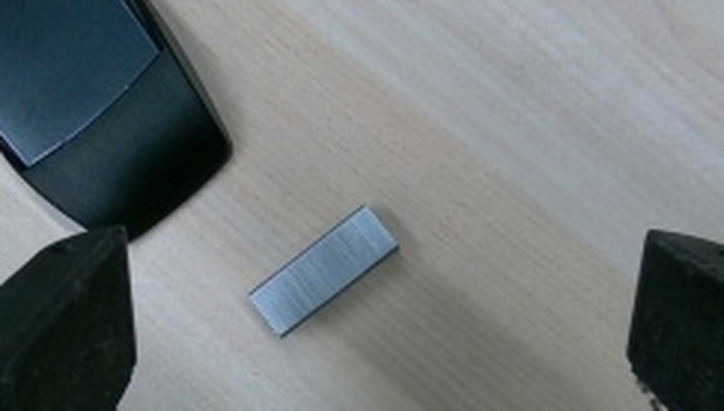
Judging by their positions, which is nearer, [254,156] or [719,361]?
[719,361]

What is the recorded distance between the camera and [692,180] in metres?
0.15

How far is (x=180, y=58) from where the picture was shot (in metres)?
0.16

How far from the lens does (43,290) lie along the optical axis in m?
0.07

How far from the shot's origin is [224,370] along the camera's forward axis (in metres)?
0.15

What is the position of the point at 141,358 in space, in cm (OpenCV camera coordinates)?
(-5.5, 3.8, 15.6)

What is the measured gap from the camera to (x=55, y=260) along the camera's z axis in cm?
8.1

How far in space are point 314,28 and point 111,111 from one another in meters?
0.05

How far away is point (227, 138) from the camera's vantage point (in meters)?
0.15

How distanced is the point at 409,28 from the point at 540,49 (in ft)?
0.10

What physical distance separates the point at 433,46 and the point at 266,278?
0.07m

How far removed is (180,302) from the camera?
15.7 centimetres

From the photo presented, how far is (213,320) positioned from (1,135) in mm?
67

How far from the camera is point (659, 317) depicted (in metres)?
0.09

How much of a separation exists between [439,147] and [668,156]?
0.05 m

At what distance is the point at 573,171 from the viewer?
0.503 feet

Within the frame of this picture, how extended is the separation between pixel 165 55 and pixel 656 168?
116 millimetres

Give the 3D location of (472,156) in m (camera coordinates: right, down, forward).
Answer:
(0.026, -0.012, 0.155)

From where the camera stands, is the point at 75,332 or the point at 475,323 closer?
the point at 75,332

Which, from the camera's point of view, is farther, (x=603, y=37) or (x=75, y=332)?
(x=603, y=37)

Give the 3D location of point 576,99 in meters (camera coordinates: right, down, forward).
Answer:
(0.050, -0.025, 0.155)
